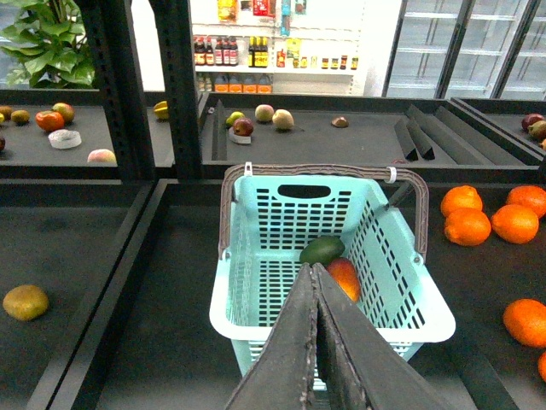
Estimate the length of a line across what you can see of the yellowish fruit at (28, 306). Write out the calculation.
Actual size ≈ 6.5 cm
Edge pixels: (18, 286), (34, 318)
Apparent size = √((34 − 18)² + (318 − 286)²) = 36 px
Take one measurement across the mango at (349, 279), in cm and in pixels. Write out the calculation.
Actual size ≈ 7.8 cm
Edge pixels: (334, 261), (360, 292)
Apparent size = √((360 − 334)² + (292 − 261)²) = 40 px
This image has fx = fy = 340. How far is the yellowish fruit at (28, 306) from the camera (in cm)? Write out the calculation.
Distance from the camera = focal length × actual size ÷ apparent size = 340 × 6.5 ÷ 36 = 61.4 cm
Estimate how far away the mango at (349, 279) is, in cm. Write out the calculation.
Distance from the camera = focal length × actual size ÷ apparent size = 340 × 7.8 ÷ 40 = 66.3 cm
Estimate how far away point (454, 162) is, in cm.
124.3
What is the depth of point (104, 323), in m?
0.538
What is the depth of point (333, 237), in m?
0.717
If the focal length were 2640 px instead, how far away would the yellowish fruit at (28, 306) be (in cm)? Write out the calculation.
Distance from the camera = focal length × actual size ÷ apparent size = 2640 × 6.5 ÷ 36 = 476.7 cm
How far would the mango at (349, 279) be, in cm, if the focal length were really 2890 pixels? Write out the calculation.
Distance from the camera = focal length × actual size ÷ apparent size = 2890 × 7.8 ÷ 40 = 563.5 cm
